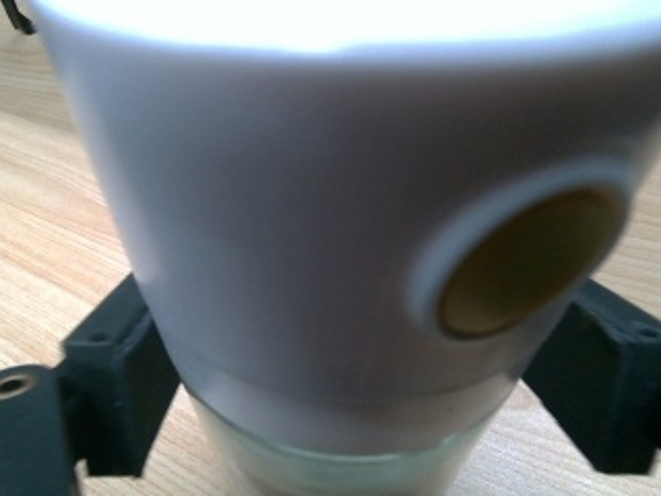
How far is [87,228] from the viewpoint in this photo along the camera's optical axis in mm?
197

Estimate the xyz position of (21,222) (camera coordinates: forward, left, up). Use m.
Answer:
(0.199, 0.144, 0.012)

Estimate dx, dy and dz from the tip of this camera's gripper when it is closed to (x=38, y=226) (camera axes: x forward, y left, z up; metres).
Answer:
(0.085, 0.137, 0.019)

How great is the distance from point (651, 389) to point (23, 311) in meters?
0.189

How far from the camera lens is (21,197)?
212mm

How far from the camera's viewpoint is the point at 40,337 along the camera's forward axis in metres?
0.155

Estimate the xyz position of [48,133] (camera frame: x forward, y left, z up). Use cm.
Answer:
(25.6, 16.8, 6.8)

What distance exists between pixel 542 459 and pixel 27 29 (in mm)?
476

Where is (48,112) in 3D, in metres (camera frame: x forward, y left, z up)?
(0.274, 0.180, 0.086)

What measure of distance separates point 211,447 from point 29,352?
0.251 ft

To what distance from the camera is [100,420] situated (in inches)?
2.46

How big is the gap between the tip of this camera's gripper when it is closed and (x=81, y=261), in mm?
128

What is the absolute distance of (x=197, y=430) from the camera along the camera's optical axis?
0.439 ft

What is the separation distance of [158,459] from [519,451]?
10.5 centimetres

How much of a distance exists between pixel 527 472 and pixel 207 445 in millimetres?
92

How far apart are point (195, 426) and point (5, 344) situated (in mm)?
80

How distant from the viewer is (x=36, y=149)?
243 mm

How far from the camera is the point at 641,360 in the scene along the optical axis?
2.57 inches

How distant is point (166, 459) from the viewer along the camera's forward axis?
12.7 cm

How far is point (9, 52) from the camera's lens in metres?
0.344
